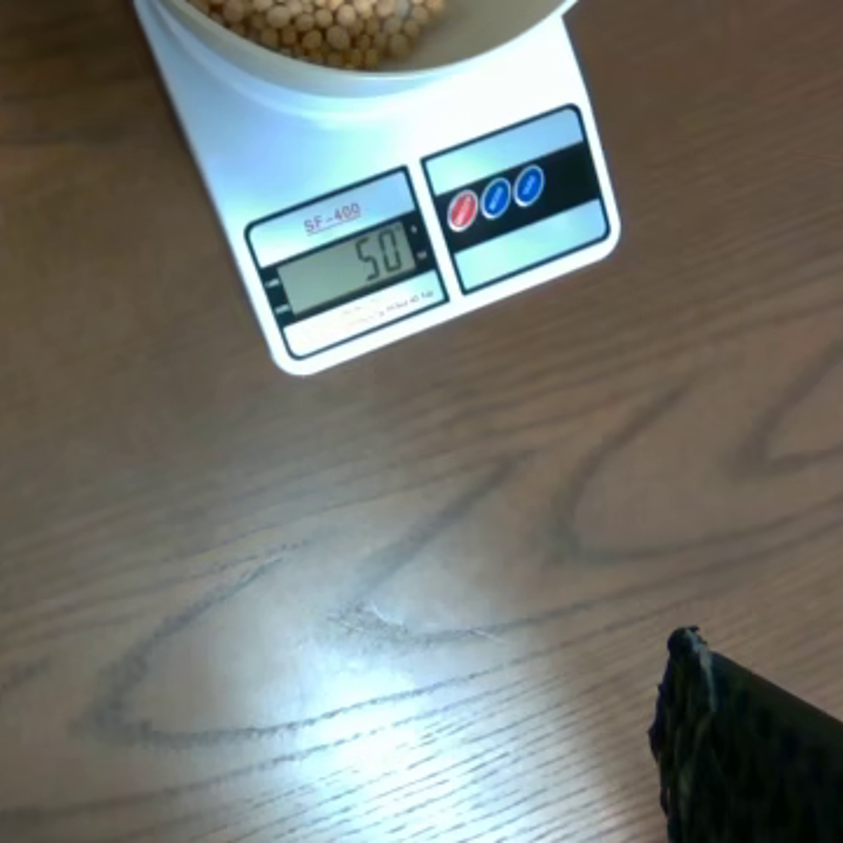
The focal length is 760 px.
| estimated depth of the scale at (x=413, y=200) (m) | 0.29 |
| L/R offset from the gripper to the scale at (x=413, y=200) (m; positive means right) | +0.04 |
| Up/down to aim the gripper at the scale at (x=413, y=200) (camera frame) | up |
